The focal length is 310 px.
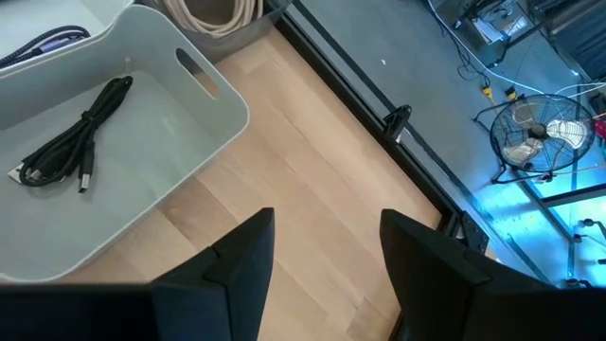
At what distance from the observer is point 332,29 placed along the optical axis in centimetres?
193.4

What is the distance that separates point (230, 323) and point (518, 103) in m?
2.70

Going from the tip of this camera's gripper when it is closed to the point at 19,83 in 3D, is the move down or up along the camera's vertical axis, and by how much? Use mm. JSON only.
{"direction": "up", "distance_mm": 82}

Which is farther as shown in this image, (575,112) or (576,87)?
(576,87)

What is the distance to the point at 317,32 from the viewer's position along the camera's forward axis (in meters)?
1.86

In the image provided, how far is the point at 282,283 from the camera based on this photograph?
1.041 ft

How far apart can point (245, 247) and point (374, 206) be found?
14.25 inches

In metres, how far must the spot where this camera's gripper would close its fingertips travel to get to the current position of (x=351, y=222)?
0.29

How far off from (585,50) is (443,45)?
93.13 inches

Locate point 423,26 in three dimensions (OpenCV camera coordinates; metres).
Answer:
(1.005, -1.183, 2.531)

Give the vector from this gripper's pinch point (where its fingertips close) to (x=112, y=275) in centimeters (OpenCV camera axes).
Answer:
(-16.6, 6.8, 14.1)

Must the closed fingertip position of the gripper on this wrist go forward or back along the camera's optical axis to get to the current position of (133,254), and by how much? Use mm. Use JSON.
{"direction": "forward", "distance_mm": 153}

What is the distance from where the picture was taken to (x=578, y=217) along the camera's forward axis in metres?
2.66

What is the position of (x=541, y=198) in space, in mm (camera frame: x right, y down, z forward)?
(1902, 227, 2428)

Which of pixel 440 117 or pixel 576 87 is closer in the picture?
pixel 440 117

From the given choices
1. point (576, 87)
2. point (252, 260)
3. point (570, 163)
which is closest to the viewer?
point (252, 260)

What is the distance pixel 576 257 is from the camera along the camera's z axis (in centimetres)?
240.3

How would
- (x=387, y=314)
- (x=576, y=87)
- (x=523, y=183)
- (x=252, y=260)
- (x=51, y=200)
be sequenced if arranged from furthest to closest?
1. (x=576, y=87)
2. (x=523, y=183)
3. (x=387, y=314)
4. (x=51, y=200)
5. (x=252, y=260)

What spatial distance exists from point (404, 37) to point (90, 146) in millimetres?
2474

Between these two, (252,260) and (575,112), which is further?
(575,112)

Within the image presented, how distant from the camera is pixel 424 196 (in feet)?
1.55

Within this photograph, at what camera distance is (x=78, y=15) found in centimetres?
30.4

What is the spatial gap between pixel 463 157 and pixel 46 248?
7.661ft

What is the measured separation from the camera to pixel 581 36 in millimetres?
3492

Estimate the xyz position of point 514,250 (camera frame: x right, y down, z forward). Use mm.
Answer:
(1449, 550, 2082)

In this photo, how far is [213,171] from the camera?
0.32 m

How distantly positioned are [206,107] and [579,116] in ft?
8.67
